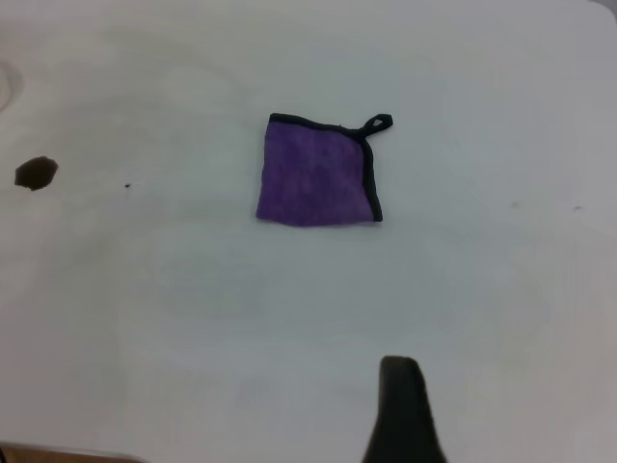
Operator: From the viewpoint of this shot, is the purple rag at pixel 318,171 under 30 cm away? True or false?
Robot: False.
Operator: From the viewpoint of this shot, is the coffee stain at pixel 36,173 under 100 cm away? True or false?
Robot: True.
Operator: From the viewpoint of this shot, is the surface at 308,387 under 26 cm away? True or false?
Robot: False.
